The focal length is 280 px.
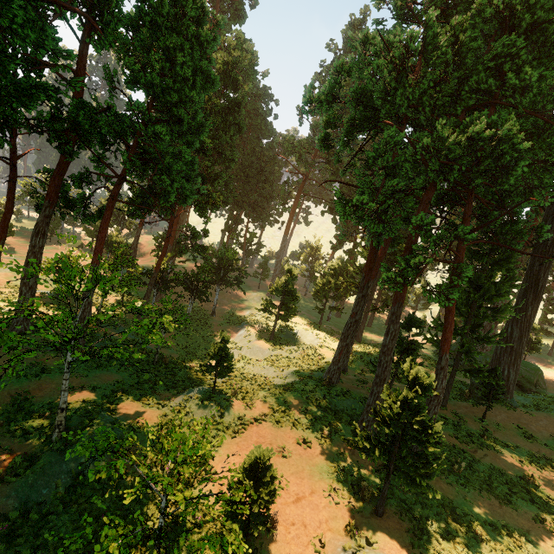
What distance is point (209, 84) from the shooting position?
1661 cm

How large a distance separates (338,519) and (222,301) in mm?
33621

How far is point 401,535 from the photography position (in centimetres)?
1020

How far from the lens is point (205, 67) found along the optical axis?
1642 cm

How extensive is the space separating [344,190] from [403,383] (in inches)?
1195

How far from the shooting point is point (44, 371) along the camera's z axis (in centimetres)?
1494

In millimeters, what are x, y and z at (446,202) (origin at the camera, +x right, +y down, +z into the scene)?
(9059, -4008, 14828)

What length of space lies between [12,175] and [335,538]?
26904 mm

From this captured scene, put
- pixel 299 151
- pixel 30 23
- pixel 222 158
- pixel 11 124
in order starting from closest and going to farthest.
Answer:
pixel 30 23 → pixel 11 124 → pixel 222 158 → pixel 299 151

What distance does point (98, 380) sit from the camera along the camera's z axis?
52.3 ft

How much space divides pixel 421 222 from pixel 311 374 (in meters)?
13.9

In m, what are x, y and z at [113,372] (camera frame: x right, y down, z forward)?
(-10.25, 6.01, 17.41)

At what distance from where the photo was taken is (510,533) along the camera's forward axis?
1113 centimetres

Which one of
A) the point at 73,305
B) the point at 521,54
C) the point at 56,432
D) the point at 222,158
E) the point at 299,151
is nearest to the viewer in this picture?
the point at 56,432

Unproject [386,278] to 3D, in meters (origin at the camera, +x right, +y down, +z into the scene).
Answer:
(4.71, 0.06, 11.91)

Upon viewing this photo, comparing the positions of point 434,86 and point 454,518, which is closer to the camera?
point 454,518

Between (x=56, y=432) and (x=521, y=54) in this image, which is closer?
(x=56, y=432)

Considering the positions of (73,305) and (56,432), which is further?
(73,305)

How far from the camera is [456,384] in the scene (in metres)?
25.3

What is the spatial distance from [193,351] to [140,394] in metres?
13.7

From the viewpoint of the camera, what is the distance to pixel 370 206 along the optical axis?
498 inches

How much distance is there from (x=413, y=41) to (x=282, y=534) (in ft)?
66.2

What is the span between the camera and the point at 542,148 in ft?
38.9
